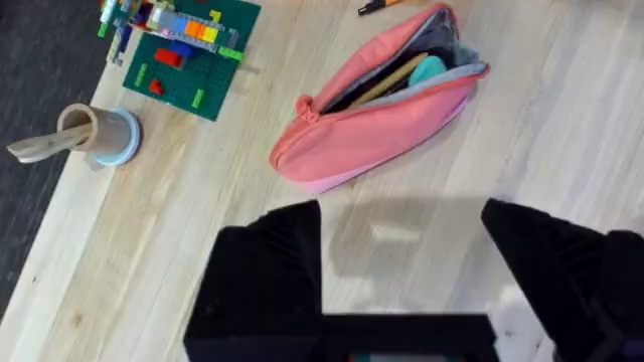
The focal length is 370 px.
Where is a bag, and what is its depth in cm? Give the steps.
Pixel: (343, 137)
Edges: (277, 170), (463, 46)
Span in pixels = sqrt((463 - 277)**2 + (170 - 46)**2) = 224 px
Real span ~ 21.9 cm
Distance = focal length * real span / span in pixels = 370 * 21.9 / 224 = 36.2 cm
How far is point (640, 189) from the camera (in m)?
0.346
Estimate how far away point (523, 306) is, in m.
0.362
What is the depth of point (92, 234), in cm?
50.6
